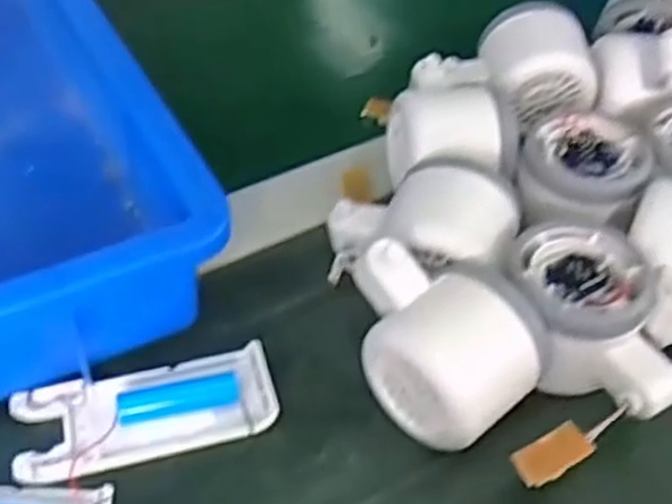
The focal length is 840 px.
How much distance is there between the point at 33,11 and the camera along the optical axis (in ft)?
1.776

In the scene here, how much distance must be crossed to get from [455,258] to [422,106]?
92mm

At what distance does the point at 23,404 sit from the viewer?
1.127ft

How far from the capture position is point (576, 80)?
1.462ft

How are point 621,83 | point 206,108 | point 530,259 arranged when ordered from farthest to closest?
point 206,108, point 621,83, point 530,259

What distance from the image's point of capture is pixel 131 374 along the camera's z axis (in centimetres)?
36.3

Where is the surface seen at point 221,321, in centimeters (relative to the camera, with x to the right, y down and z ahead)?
(-5.2, 3.2, 38.5)

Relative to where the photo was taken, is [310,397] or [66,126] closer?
[310,397]

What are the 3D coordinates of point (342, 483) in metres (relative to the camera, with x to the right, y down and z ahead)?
(0.002, 0.092, 0.337)

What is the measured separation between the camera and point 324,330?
15.01 inches

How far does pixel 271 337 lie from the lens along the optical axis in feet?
1.245

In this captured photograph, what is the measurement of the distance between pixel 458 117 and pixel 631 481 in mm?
180

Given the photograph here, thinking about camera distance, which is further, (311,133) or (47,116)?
(311,133)

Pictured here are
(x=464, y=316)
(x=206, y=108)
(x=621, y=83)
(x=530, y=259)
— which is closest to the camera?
(x=464, y=316)

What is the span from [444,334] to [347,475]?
0.237 ft

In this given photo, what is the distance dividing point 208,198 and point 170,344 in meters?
0.075

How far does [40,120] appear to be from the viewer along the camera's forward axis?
47.4 cm

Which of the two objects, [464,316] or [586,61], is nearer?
[464,316]

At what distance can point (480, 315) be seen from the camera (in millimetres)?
322

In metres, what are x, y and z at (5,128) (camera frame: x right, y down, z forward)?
(-0.187, -0.070, 0.468)

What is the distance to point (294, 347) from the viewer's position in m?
0.377

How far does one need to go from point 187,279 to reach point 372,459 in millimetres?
107

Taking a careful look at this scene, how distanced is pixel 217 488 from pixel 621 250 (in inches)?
7.62
